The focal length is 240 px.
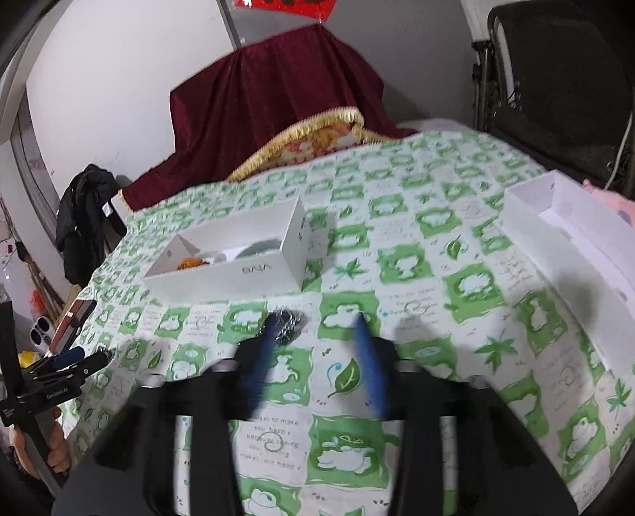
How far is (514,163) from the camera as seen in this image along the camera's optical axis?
0.265 metres

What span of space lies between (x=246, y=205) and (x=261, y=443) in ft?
1.178

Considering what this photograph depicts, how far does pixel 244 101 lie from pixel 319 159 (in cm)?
21.1

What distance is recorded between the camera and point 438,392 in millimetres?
62

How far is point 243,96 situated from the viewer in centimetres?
41.5

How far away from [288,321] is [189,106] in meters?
0.539

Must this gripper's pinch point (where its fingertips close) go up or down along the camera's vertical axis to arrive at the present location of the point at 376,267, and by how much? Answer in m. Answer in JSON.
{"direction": "up", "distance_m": 0.030}

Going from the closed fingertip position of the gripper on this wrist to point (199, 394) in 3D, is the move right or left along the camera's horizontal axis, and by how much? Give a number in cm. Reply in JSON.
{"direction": "left", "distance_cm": 3.7}

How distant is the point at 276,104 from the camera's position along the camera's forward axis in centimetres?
41.9

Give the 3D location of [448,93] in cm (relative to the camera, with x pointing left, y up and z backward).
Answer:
(-43.8, 54.7, -57.5)

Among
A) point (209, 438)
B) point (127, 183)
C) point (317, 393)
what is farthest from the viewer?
point (127, 183)

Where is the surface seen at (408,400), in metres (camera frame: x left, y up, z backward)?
(-0.028, -0.042, -0.060)

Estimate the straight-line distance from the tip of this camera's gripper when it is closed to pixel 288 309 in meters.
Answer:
0.072

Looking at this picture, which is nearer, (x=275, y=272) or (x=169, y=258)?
(x=275, y=272)

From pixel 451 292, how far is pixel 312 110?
0.430 metres

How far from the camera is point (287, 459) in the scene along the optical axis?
0.336ft

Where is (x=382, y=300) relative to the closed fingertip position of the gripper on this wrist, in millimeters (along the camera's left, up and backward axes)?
(-48, 6, -45)

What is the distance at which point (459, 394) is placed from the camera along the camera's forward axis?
0.061 m

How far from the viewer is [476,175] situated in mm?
270

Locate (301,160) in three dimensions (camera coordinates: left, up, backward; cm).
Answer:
(3.2, 22.3, -52.0)

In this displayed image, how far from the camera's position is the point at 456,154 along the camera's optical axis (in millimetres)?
333

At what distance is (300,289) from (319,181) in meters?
0.228

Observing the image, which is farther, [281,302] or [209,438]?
[281,302]

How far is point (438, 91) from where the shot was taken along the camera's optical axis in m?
0.579

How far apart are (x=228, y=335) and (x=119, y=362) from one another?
161mm

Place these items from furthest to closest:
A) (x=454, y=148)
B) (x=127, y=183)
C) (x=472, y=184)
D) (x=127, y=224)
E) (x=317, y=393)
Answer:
(x=127, y=183) > (x=127, y=224) > (x=454, y=148) > (x=472, y=184) > (x=317, y=393)

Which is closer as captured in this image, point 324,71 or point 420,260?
point 420,260
